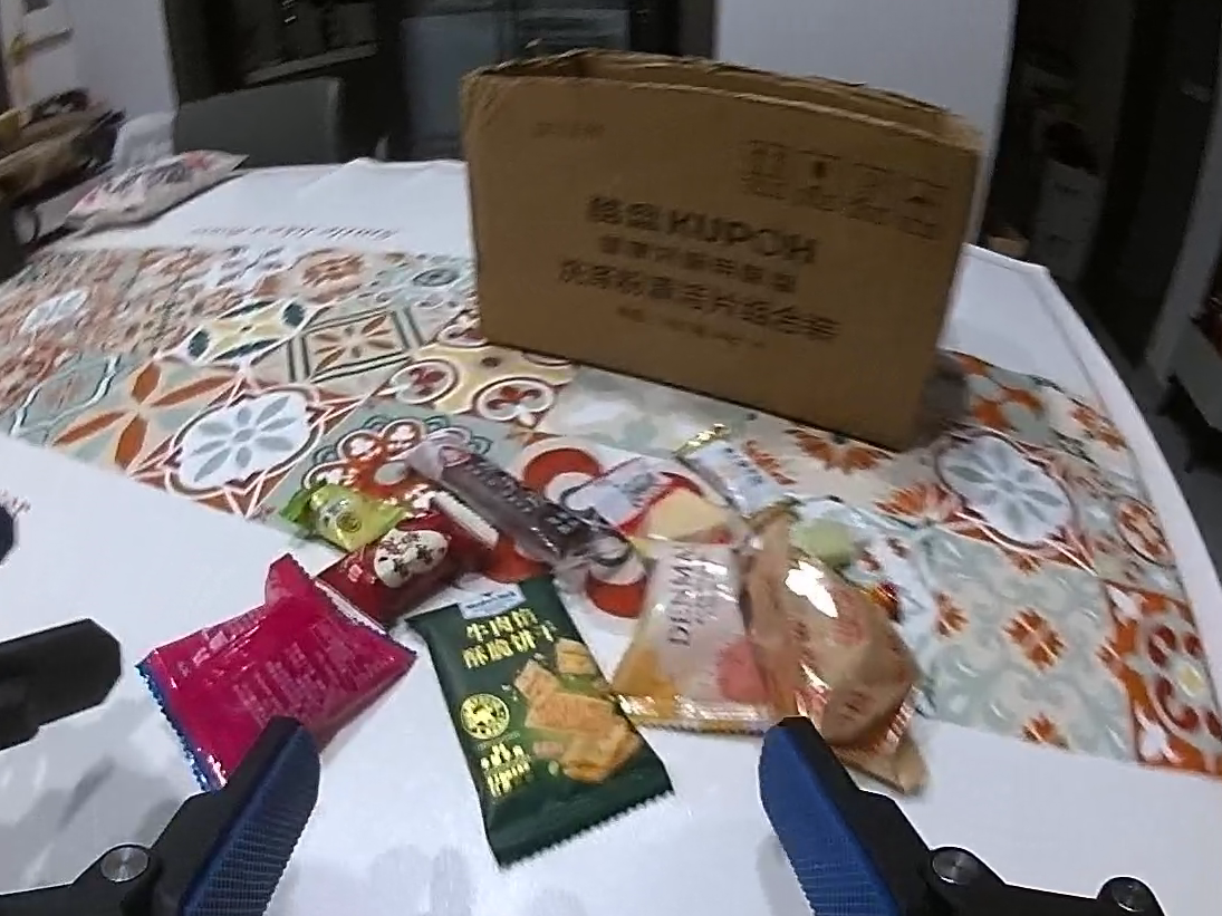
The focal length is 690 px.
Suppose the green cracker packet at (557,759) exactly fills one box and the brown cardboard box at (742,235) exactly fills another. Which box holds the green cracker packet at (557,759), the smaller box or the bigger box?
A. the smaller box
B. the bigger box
A
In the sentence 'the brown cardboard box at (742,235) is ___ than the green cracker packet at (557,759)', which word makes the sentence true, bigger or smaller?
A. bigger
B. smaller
A
